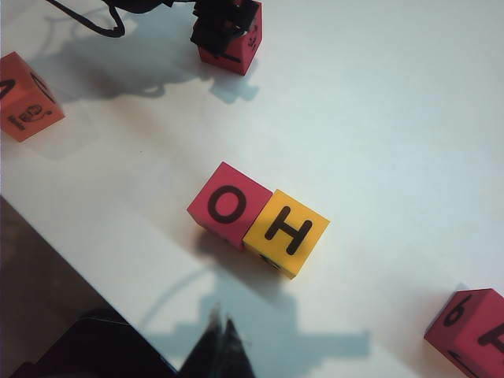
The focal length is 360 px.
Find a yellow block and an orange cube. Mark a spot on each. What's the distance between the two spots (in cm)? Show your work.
Yellow block: at (287, 228), depth ≈ 27.8 cm
Orange cube: at (30, 109), depth ≈ 33.6 cm
Gap in the image plane ≈ 25.8 cm
Depth gap = 33.6 - 27.8 = 5.8 cm
Straight-line distance = √(gap in the image plane² + depth gap²) = √(25.8² + 5.8²) = 26.4 cm
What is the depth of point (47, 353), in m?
0.86
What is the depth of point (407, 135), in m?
0.36
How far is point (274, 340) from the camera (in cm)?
30.0
